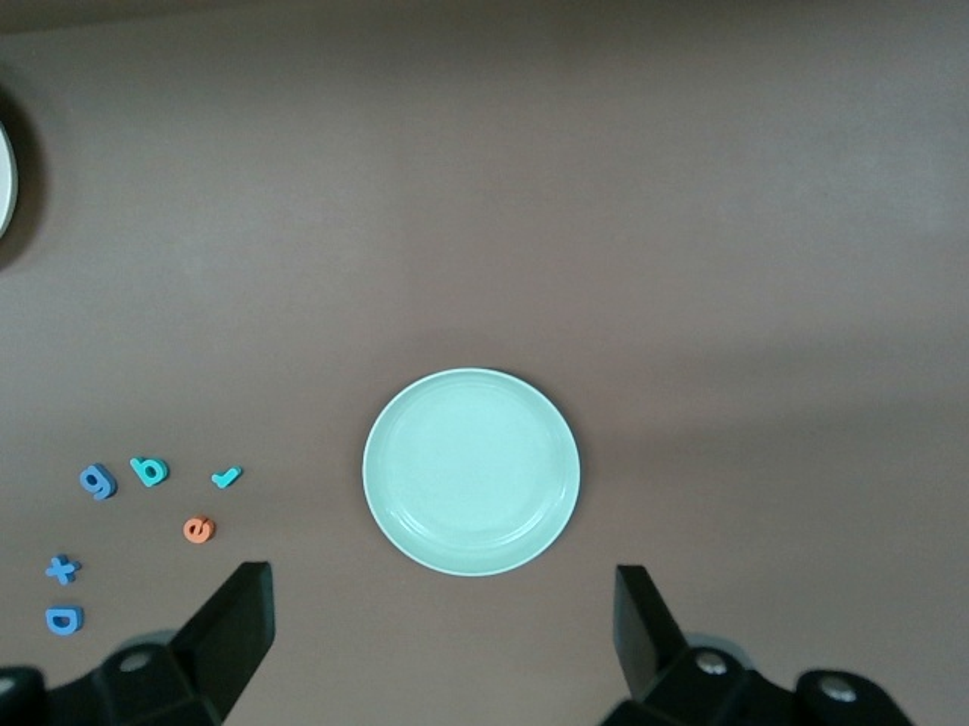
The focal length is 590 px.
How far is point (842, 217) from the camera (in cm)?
51.0
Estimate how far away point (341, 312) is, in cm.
54.0
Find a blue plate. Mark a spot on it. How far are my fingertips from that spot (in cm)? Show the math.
Where the fingertips would meet: at (449, 578), depth ~ 16.4 cm
Blue plate: at (470, 454), depth ~ 55.5 cm
Ahead = object depth - fingertip depth = 55.5 - 16.4 = 39.1 cm
Right of the fingertips ~ -0.6 cm
Down from the fingertips ~ 2.5 cm
Straight-line distance = sqrt(ahead**2 + right**2 + down**2) = sqrt(39.1**2 + (-0.6)**2 + 2.5**2) = 39.2 cm
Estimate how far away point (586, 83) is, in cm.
50.1
